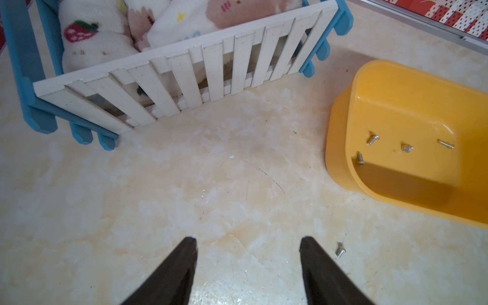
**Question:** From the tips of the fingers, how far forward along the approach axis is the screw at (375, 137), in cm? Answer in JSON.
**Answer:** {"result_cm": 17.5}

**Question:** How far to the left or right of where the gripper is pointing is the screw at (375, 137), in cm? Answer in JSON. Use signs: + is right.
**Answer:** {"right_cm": 19.2}

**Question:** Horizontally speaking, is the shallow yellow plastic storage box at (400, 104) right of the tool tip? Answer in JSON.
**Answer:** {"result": true}

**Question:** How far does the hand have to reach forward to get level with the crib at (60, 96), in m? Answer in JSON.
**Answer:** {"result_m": 0.075}

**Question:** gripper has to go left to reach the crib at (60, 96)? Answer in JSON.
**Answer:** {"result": true}

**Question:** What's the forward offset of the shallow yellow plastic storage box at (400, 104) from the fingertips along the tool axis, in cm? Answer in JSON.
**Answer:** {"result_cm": 20.8}

